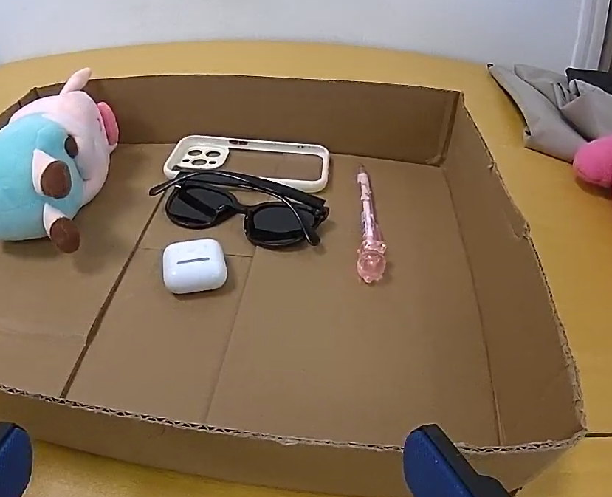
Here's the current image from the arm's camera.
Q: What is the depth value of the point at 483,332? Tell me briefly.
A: Estimated at 0.301 m.
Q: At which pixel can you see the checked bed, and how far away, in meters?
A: I'd need a view that shows the checked bed, and this one doesn't.
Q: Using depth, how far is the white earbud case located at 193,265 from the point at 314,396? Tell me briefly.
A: It comes to 0.122 m.
